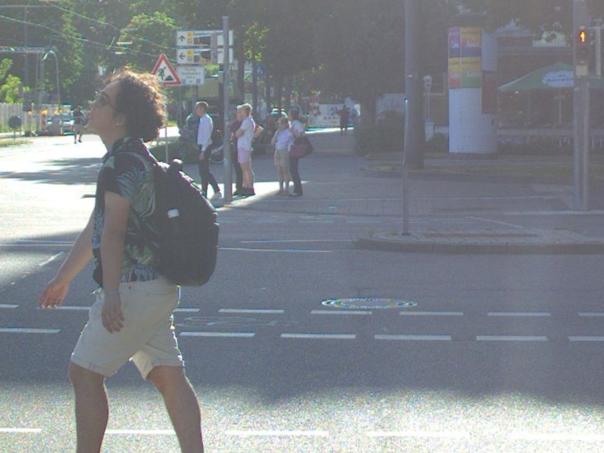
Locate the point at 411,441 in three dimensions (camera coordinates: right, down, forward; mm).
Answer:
(535, 1042, 11530)

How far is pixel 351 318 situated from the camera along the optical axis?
1817 cm

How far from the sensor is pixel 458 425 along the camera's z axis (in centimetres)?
1210

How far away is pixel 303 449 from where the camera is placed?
36.5ft

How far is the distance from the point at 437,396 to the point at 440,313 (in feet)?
16.7

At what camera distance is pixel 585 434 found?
12.0 m

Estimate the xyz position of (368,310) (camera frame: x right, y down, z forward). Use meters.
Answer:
(0.53, 0.66, 18.73)

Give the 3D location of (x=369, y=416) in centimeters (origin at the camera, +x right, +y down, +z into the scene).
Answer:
(36, 100, 1254)

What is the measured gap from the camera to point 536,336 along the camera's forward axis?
1687cm

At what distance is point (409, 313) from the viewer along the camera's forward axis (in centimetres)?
1851

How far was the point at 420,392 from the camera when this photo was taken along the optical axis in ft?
44.2

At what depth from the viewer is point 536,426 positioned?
478 inches

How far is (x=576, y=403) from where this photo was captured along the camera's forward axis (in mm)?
13138
